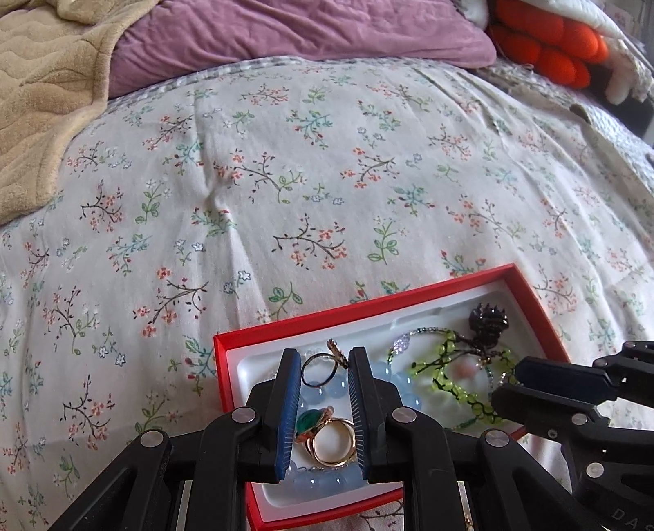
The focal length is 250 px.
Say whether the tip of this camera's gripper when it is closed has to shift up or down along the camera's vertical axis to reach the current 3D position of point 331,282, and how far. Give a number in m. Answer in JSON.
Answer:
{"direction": "up", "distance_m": 0.029}

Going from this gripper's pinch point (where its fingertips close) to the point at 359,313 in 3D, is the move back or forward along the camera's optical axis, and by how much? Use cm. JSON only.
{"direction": "forward", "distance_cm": 1.9}

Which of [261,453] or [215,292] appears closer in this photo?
[261,453]

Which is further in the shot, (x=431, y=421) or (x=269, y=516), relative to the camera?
(x=269, y=516)

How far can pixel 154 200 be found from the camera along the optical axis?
0.801 feet

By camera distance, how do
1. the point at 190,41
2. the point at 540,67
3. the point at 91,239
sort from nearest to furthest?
the point at 91,239 < the point at 190,41 < the point at 540,67

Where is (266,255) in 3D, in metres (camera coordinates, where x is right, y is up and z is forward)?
(-0.045, 0.015, 0.219)

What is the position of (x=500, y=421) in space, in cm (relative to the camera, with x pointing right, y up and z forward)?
(9.0, -7.6, 12.3)

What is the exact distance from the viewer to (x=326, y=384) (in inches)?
5.37

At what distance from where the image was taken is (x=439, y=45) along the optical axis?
44.7 cm

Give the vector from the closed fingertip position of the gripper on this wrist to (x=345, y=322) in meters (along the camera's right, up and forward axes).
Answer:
(0.010, 0.011, 0.021)

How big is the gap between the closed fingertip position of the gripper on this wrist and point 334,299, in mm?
76

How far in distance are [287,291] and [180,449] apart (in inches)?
5.69

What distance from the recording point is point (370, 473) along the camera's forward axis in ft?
0.212

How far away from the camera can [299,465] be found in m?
0.113

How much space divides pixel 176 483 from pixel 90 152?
14.39 inches

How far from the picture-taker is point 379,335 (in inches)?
6.07

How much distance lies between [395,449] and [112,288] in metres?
0.228

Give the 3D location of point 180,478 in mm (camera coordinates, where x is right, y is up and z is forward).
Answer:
(-40, -56, 62)

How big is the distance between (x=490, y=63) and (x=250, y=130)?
612 millimetres

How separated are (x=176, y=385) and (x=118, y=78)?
51.0 centimetres

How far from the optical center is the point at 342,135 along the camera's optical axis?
28.4 cm

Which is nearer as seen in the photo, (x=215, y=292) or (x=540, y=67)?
(x=215, y=292)

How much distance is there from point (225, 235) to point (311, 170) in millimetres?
101

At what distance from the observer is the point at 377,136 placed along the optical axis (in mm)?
293

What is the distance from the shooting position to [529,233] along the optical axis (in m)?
0.245

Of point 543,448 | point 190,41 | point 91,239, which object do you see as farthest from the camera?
point 190,41
